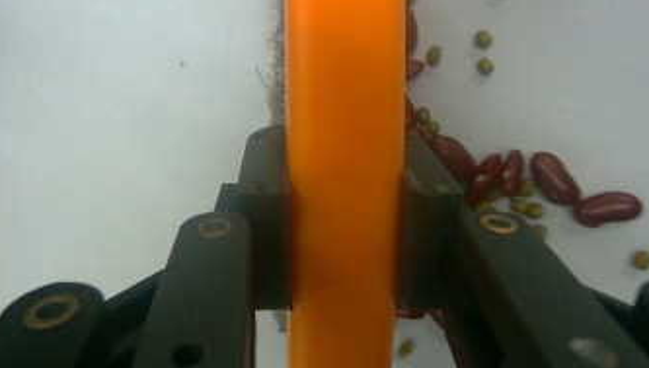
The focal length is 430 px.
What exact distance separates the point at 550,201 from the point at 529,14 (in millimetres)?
52

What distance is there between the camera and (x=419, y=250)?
7.1 centimetres

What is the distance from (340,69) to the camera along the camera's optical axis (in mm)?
66

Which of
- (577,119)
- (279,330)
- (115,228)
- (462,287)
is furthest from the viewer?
(115,228)

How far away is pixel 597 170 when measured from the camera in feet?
0.384

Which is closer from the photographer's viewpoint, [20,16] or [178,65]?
[178,65]

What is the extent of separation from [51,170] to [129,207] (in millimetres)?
47

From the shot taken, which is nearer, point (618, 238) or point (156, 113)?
point (618, 238)

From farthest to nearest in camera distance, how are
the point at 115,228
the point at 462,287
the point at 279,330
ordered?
the point at 115,228, the point at 279,330, the point at 462,287

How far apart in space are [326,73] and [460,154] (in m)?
0.071

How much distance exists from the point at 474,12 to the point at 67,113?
0.166 m

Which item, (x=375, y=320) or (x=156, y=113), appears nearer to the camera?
(x=375, y=320)

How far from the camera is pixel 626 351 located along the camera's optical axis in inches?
1.87

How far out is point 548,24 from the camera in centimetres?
11.7

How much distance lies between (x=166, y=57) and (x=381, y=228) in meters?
0.124

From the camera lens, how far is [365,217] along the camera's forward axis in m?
0.070

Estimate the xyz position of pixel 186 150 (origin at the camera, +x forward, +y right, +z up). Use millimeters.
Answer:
(159, -53, 13)

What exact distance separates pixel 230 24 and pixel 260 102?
0.030 m

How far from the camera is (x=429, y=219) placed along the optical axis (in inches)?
2.72

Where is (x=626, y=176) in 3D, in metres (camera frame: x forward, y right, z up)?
(0.115, 0.079, 0.002)

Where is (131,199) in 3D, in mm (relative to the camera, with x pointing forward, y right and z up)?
(170, -79, -6)

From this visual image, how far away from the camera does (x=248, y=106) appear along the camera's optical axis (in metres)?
0.148

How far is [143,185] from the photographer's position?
167mm
